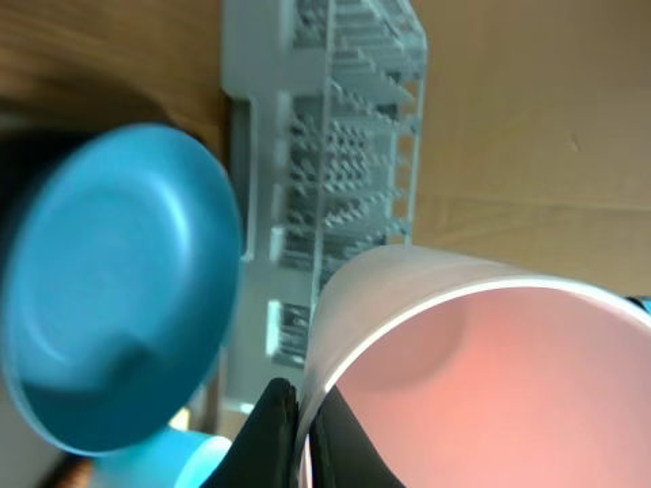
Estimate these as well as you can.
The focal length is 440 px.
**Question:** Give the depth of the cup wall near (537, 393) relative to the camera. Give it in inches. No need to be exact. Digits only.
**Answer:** 4

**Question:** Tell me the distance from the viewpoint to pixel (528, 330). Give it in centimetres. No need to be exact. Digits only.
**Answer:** 11

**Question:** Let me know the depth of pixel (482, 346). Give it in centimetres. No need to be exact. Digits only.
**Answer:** 13

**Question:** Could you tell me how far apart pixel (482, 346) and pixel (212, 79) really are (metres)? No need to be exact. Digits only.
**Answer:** 0.34

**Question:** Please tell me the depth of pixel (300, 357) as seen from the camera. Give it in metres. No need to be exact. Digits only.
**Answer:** 0.41

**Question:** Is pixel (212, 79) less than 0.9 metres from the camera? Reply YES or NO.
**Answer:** YES.

